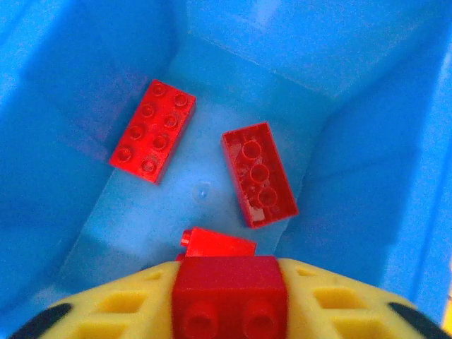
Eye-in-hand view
Input: If someone looks at a mirrored copy of this photo, which side, left or right, should they search for the red lego at column 145, row 150?
Output: Right.
Input: Scanning sideways across the image, starting from which edge, right or left, would the red lego at column 145, row 150 turn up later?
Output: Right.
Input: Would it be wrong to say the part of the blue bin at column 347, row 79 is in the right half of the picture?
Output: No.
